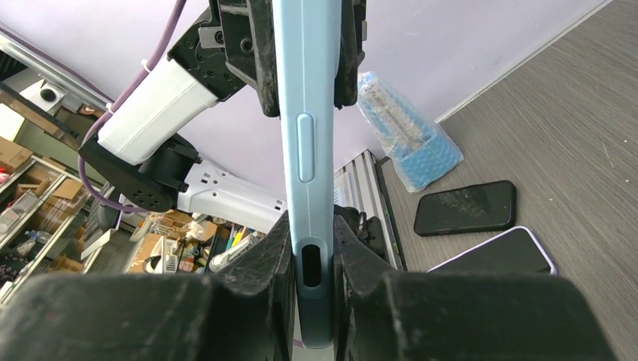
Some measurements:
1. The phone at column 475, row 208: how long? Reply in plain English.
Physically, the phone at column 475, row 208 is about 5.8 inches in length.
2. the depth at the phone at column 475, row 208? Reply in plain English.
The distance from the camera to the phone at column 475, row 208 is 18.4 inches.
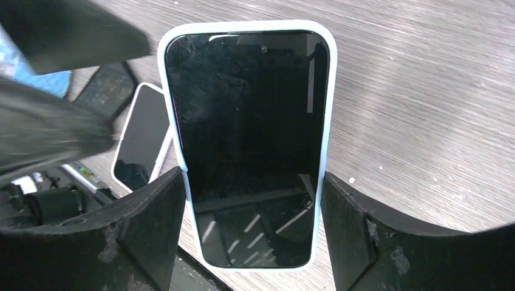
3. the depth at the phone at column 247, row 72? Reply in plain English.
The distance from the camera to the phone at column 247, row 72 is 4.4 inches.
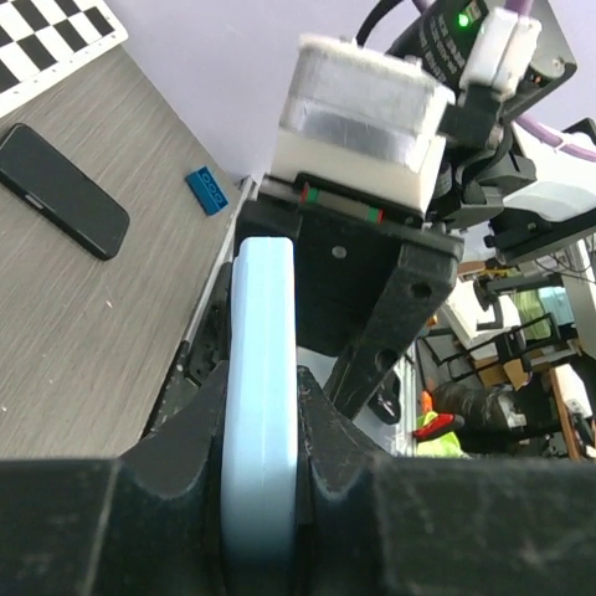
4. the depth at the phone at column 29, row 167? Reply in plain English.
The distance from the camera to the phone at column 29, row 167 is 20.4 inches.
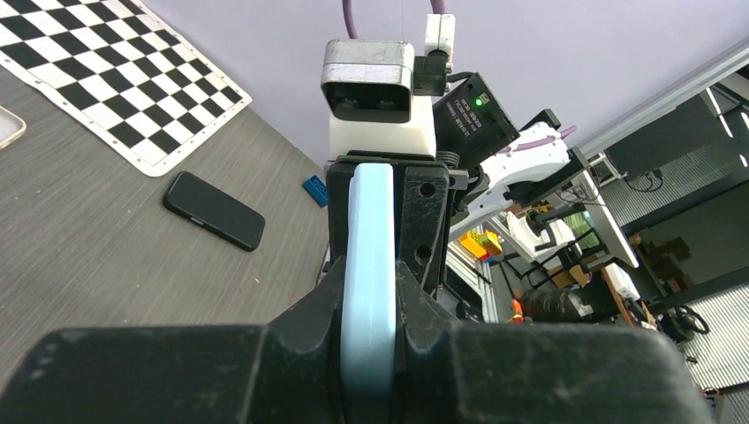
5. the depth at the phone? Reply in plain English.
The distance from the camera to the phone is 22.1 inches.
